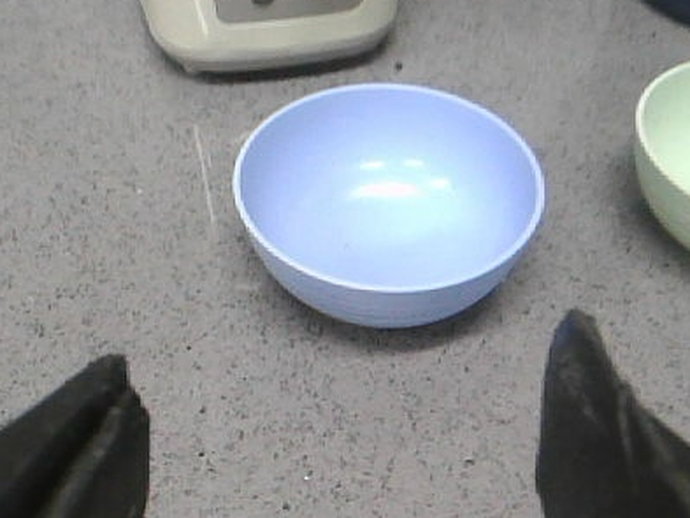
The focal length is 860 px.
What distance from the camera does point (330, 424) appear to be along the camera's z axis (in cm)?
34.7

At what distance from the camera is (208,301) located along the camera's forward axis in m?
0.39

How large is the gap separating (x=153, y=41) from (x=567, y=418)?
481 millimetres

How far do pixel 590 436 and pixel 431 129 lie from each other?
326 mm

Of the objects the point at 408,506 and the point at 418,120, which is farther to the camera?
the point at 418,120

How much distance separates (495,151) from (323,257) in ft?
0.31

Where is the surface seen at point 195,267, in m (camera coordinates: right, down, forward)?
(-0.070, 0.004, 0.405)

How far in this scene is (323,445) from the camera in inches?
13.41

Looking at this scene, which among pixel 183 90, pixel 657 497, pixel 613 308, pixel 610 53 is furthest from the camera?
pixel 610 53

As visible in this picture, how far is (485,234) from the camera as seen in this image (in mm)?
392

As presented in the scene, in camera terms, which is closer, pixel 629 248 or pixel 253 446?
pixel 253 446

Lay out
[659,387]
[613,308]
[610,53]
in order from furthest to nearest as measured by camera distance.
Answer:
1. [610,53]
2. [613,308]
3. [659,387]

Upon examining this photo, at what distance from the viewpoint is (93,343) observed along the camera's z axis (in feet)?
1.23

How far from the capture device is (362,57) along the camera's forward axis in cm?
52.8

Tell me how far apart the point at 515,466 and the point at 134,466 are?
0.827ft

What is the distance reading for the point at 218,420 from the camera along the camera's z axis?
348 mm

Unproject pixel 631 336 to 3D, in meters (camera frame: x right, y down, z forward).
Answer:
(0.126, 0.034, 0.379)

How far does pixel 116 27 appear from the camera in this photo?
0.55 m

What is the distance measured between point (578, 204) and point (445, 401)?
0.14 meters

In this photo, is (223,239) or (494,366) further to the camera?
(223,239)

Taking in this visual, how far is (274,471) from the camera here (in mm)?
333

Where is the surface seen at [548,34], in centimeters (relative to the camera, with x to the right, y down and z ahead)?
(13.1, -14.4, 54.8)

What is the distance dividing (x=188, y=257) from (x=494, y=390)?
15.6cm
